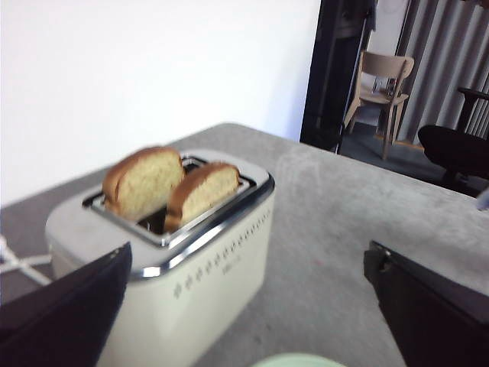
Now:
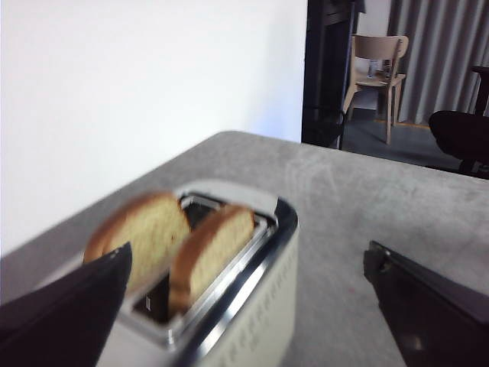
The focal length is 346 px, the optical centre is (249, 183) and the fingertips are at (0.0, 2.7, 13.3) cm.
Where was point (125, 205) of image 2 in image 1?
[138, 150]
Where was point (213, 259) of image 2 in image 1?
[202, 198]
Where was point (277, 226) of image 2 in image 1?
[257, 187]
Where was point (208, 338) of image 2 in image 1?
[190, 246]
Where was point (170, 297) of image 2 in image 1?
[166, 219]
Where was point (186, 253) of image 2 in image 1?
[182, 188]
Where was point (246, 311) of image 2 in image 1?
[222, 238]
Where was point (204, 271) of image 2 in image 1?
[194, 205]
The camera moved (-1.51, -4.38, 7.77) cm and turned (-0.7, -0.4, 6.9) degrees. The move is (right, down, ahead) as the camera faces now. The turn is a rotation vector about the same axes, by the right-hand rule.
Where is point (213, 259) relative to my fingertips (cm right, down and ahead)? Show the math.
In image 1: (202, 198)
Lens distortion: small
With the camera's turn undone = (202, 198) rotated by (0.7, 0.4, -6.9) degrees = (206, 199)
Shift in y = 199 - 259 = -60 px
Pixels from centre = 199 - 183 = 16 px
Depth = (focal length × move down - pixels from centre × move ahead) / shift = (346 × (-4.38) - 16 × 7.77) / (-60) = (-1515.48 - 124.32) / (-60) = -1639.8 / (-60) = 27.3 cm
Right of the camera = (x - centre x) × depth / focal length = (213 - 249) × 27.3 / 346 = -2.8 cm
Down from the camera = (y - centre y) × depth / focal length = (259 - 183) × 27.3 / 346 = 6.0 cm
Offset = (right, down, depth) - fingertips = (-2.8, 6.0, 27.3) - (0.0, 2.7, 13.3) = (-2.8, 3.3, 14.0) cm
Would the fingertips close on that exact spot? no
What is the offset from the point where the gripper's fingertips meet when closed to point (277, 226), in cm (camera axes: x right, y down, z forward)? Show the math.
In image 1: (257, 187)
Lens distortion: small
With the camera's turn undone = (257, 187) rotated by (0.7, 0.4, -6.9) degrees = (260, 182)
Shift in y = 182 - 226 = -44 px
Pixels from centre = 182 - 183 = -1 px
Depth = (focal length × move down - pixels from centre × move ahead) / shift = (346 × (-4.38) - (-1) × 7.77) / (-44) = (-1515.48 - (-7.77)) / (-44) = -1507.71 / (-44) = 34.3 cm
Right of the camera = (x - centre x) × depth / focal length = (277 - 249) × 34.3 / 346 = 2.8 cm
Down from the camera = (y - centre y) × depth / focal length = (226 - 183) × 34.3 / 346 = 4.3 cm
Offset = (right, down, depth) - fingertips = (2.8, 4.3, 34.3) - (0.0, 2.7, 13.3) = (2.8, 1.6, 21.0) cm
Would the fingertips close on that exact spot? no
